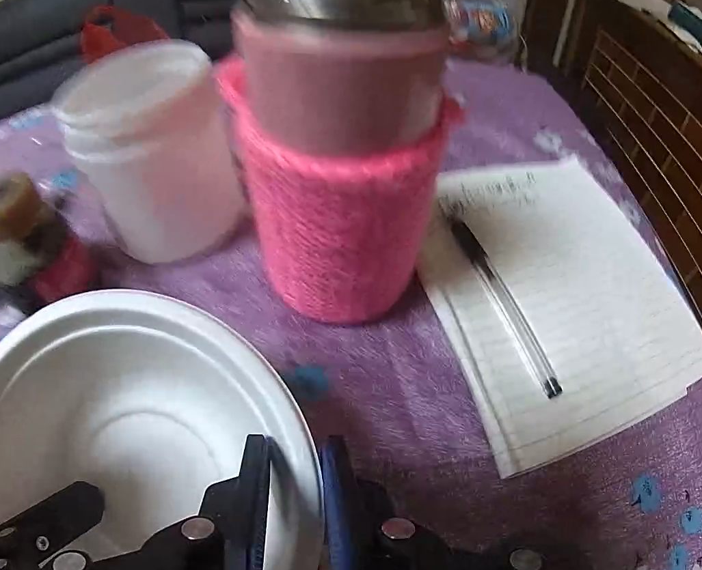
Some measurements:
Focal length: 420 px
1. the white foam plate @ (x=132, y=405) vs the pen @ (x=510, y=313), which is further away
The more distant is the pen.
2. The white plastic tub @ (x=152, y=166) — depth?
Somewhere near 6.9 inches.
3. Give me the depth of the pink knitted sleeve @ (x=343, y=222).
Maybe 5.7 inches.
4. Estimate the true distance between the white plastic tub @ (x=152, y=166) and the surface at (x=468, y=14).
35.0 inches or so.
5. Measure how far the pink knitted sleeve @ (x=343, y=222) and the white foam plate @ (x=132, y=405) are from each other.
It's about 4.1 inches.
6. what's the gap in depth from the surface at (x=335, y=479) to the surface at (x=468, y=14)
Depth difference is 26.5 inches.
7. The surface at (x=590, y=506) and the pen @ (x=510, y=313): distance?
My estimate is 4.3 inches.
